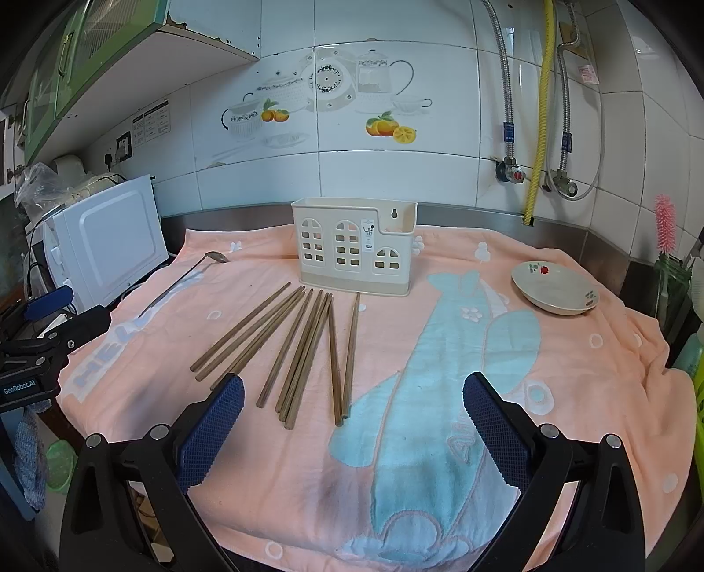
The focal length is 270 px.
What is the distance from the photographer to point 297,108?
44.7 centimetres

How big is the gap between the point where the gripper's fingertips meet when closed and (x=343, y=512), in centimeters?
13.4

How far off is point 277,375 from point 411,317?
20.2cm

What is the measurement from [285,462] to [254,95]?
64.7 cm

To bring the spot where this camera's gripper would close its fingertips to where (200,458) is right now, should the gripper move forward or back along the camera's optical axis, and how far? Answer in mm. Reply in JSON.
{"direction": "back", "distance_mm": 63}

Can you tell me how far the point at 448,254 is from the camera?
0.527 metres

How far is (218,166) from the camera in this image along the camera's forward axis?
0.535m

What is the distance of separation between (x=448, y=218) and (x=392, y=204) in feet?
0.523

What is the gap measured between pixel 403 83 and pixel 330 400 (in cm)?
54.8

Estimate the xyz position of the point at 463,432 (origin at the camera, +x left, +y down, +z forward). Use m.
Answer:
(-0.107, 0.127, 0.219)

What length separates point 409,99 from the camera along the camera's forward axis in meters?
0.410

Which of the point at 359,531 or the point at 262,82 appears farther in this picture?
the point at 262,82

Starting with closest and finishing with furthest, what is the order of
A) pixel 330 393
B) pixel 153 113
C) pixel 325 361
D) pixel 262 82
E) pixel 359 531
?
pixel 359 531, pixel 330 393, pixel 325 361, pixel 262 82, pixel 153 113

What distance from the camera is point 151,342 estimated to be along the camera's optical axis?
0.332 metres

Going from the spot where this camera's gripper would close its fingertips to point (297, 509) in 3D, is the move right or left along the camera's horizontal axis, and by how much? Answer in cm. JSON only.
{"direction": "left", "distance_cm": 4.3}

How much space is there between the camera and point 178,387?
0.873 feet

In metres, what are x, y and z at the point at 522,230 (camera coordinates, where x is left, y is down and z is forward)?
(-0.363, -0.145, 0.477)

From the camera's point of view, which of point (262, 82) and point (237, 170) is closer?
point (262, 82)

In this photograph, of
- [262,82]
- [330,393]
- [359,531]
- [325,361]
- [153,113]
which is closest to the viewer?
[359,531]

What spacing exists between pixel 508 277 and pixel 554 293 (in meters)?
0.101

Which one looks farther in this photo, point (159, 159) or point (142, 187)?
point (159, 159)

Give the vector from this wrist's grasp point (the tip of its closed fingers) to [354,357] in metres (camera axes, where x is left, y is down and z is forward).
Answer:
(-0.003, 0.033, 0.187)

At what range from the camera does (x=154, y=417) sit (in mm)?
225

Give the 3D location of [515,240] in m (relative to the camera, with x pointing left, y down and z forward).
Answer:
(-0.343, -0.123, 0.480)

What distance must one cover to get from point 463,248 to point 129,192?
29.81 inches

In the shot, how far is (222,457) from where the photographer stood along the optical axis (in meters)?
0.199

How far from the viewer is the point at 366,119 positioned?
1.466 ft
